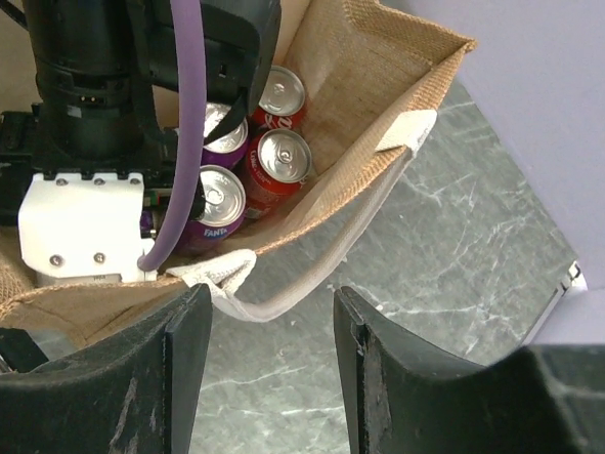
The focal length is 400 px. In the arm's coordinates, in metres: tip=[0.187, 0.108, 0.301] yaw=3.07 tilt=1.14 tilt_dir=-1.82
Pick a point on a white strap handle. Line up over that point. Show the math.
White strap handle: at (224, 274)
Where the gripper would land: (236, 301)
Gap right in the image ≈ -0.009 m
Gap up in the image ≈ 0.012 m
Image right, in the arm's axes = (cos(yaw), sin(yaw)) = (cos(3.07), sin(3.07)) = (-0.997, 0.072)
Image up, in the arm's axes = (-sin(yaw), cos(yaw)) = (-0.072, -0.997)
Move = gap right × image right + gap up × image up = -0.009 × (-0.997, 0.072) + 0.012 × (-0.072, -0.997) = (0.008, -0.013) m
Target = tip + move = (0.187, 0.108) + (0.008, -0.013) = (0.195, 0.095) m
Distance to move = √(0.008² + (-0.013)²) = 0.015 m
Lined up to begin with (within 0.02 m)? 0.015 < 0.02, so yes
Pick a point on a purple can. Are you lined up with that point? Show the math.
Purple can: at (226, 151)
Where the gripper would land: (236, 301)
Gap right in the image ≈ 0.017 m (measured parallel to the ground, though from here the point appears left of the landing spot)
Gap up in the image ≈ 0.141 m
Image right, in the arm's axes = (cos(yaw), sin(yaw)) = (cos(3.07), sin(3.07)) = (-0.997, 0.072)
Image up, in the arm's axes = (-sin(yaw), cos(yaw)) = (-0.072, -0.997)
Move = gap right × image right + gap up × image up = 0.017 × (-0.997, 0.072) + 0.141 × (-0.072, -0.997) = (-0.027, -0.139) m
Target = tip + move = (0.187, 0.108) + (-0.027, -0.139) = (0.160, -0.031) m
Distance to move = √((-0.027)² + (-0.139)²) = 0.142 m
Lined up (within 0.02 m)? 0.142 ≥ 0.02, so no
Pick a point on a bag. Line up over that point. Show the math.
Bag: at (370, 62)
Where the gripper would land: (236, 301)
Gap right in the image ≈ 0.110 m
Gap up in the image ≈ 0.195 m
Image right, in the arm's axes = (cos(yaw), sin(yaw)) = (cos(3.07), sin(3.07)) = (-0.997, 0.072)
Image up, in the arm's axes = (-sin(yaw), cos(yaw)) = (-0.072, -0.997)
Move = gap right × image right + gap up × image up = 0.110 × (-0.997, 0.072) + 0.195 × (-0.072, -0.997) = (-0.124, -0.186) m
Target = tip + move = (0.187, 0.108) + (-0.124, -0.186) = (0.063, -0.078) m
Distance to move = √((-0.124)² + (-0.186)²) = 0.224 m
Lined up to begin with (within 0.02 m)? 0.224 ≥ 0.02, so no
